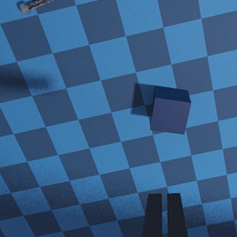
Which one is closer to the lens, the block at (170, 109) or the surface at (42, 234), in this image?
Going with the block at (170, 109).
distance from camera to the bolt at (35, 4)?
That's 23.3 centimeters.
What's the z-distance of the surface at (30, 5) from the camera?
23.3 centimeters from the camera.
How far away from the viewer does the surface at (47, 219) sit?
It's roughly 32.1 centimeters from the lens.
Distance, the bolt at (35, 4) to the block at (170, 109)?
Roughly 11.5 centimeters in a straight line.
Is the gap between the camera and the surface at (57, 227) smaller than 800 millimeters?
Yes.
